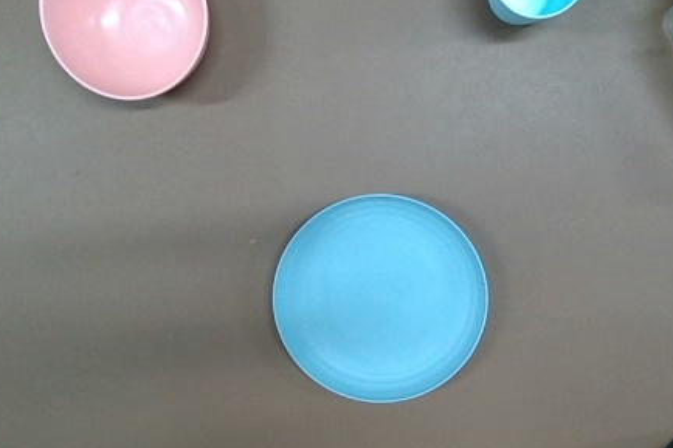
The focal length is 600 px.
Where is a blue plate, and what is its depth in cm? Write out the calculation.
Location: (379, 278)
Opposite edges: (286, 251), (475, 345)
Size in the image = √((475 - 286)² + (345 - 251)²) = 211 px
Physical size ≈ 20.2 cm
Distance from the camera = focal length × physical size / size in the image = 600 × 20.2 / 211 = 57.4 cm
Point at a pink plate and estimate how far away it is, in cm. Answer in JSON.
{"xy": [124, 11], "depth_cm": 53.0}
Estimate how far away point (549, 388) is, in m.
0.60
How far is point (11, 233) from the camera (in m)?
0.57
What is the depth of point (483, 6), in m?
0.54
